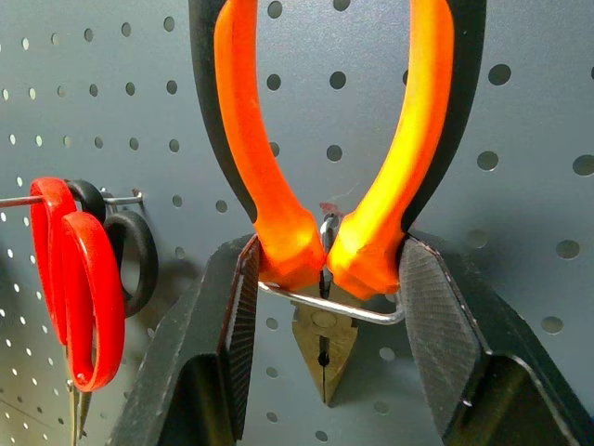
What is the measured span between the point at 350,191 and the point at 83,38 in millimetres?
149

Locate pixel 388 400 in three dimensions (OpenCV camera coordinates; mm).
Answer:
(38, 71, 144)

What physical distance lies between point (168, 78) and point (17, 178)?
0.444 feet

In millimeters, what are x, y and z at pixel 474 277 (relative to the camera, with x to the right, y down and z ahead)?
(36, 11, 71)

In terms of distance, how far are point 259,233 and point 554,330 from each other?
0.104m

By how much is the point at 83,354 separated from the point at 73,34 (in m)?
0.153

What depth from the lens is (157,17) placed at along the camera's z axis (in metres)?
0.153

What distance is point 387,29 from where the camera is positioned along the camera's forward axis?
0.382 feet

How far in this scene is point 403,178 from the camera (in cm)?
7.5

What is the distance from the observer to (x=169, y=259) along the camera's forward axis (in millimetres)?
176

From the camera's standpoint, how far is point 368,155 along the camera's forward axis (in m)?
0.128

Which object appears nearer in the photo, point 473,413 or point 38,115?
point 473,413

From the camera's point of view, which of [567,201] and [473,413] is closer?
[473,413]

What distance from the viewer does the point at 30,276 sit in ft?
0.765

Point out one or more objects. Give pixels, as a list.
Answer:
- wire hook (316,301)

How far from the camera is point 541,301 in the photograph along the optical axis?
117 millimetres

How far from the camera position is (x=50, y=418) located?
0.864 feet
